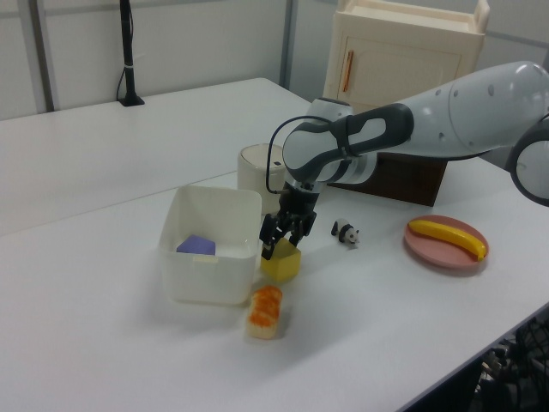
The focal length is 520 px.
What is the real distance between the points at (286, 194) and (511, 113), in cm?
48.0
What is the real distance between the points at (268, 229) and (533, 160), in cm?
55.1
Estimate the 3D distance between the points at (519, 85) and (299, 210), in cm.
49.3
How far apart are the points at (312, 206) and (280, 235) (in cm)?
8.7
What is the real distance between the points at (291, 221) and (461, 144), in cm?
42.6
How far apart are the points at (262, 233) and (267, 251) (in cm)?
4.4
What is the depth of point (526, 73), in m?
0.648
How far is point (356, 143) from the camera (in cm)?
78.9
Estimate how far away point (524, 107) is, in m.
0.645
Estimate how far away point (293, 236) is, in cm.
114.0
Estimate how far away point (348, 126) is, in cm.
80.0
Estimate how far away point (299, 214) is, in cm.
104.2
